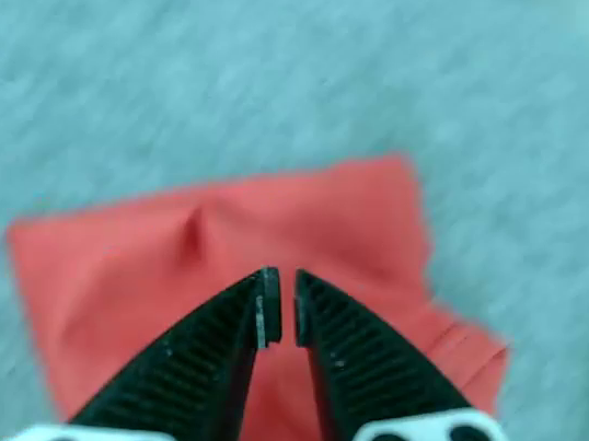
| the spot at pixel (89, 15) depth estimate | 0.199 m |
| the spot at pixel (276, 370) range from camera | 0.201 m |
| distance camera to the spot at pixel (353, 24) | 0.236 m |
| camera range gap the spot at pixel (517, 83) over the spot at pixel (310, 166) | 0.046 m |
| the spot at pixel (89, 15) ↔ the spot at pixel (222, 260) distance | 0.112 m |
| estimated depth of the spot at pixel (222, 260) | 0.201 m |
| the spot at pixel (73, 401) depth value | 0.180 m |
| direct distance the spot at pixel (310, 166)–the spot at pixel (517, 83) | 0.131 m |
